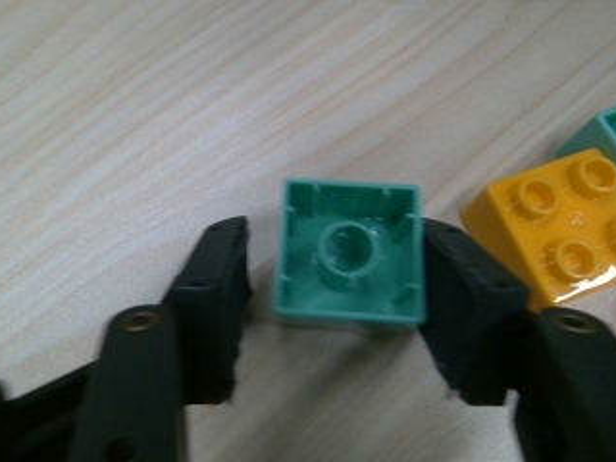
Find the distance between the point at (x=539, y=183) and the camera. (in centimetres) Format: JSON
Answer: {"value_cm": 9.9}
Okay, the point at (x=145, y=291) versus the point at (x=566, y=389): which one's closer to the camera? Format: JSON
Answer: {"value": "point at (x=566, y=389)"}
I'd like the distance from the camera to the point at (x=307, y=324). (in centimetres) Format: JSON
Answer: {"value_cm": 10.6}
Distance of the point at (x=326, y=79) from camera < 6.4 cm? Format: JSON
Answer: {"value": false}
